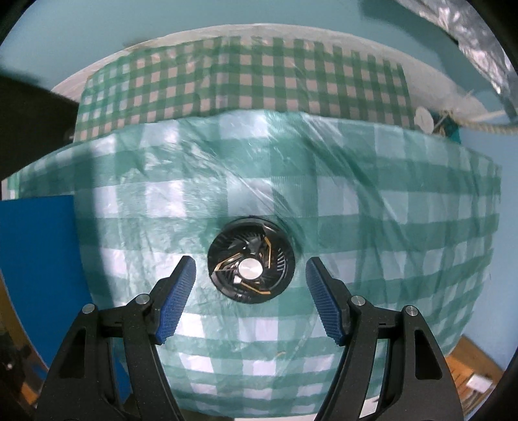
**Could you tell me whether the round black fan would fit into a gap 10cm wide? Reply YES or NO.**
YES

